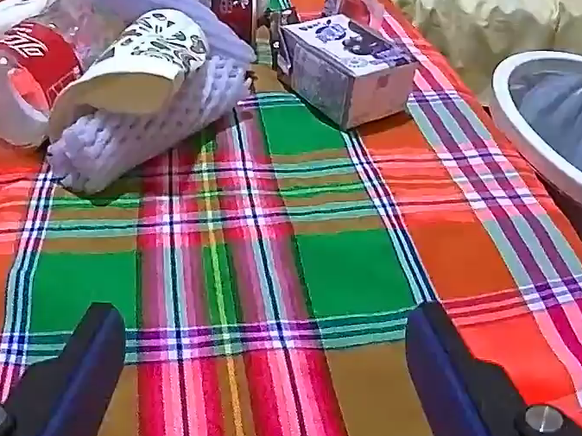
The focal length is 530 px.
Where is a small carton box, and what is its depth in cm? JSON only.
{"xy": [344, 67], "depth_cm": 28.0}
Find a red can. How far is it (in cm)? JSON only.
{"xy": [224, 7], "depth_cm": 32.5}
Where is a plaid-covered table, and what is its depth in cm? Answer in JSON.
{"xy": [185, 287], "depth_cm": 20.2}
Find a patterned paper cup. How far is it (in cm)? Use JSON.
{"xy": [133, 72], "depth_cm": 22.0}
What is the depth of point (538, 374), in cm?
17.5
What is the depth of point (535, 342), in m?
0.188
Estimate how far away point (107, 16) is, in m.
0.278
